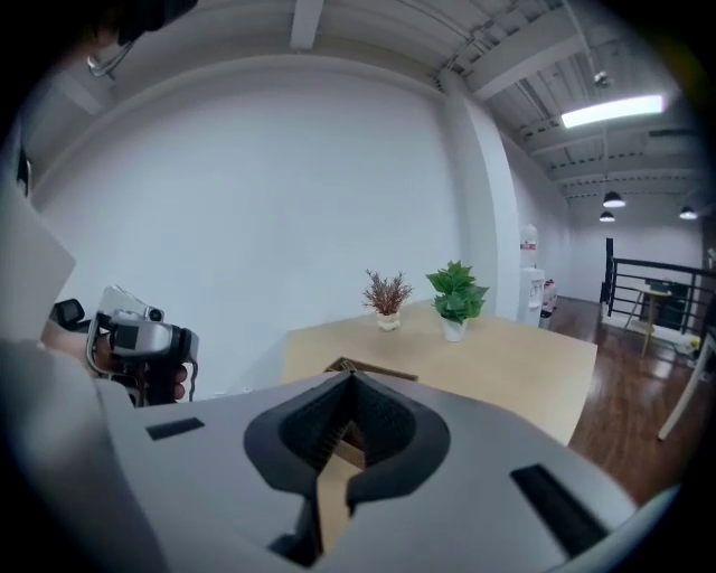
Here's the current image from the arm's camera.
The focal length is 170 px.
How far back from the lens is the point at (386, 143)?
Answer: 94.2 cm
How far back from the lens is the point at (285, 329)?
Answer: 89.1 cm
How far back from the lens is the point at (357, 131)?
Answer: 86.5 cm
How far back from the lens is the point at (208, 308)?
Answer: 73.5 cm
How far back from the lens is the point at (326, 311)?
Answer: 95.3 cm
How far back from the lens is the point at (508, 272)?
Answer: 114.1 cm
